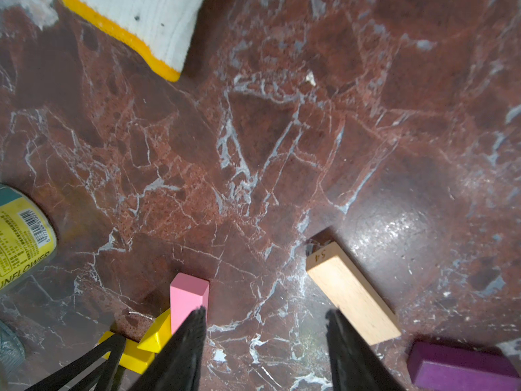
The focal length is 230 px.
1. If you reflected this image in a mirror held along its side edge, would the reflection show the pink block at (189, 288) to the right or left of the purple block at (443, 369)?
right
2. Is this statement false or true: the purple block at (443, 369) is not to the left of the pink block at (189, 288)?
true
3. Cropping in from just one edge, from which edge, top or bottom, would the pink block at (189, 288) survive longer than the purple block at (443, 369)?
bottom
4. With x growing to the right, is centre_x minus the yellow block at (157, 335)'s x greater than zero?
yes
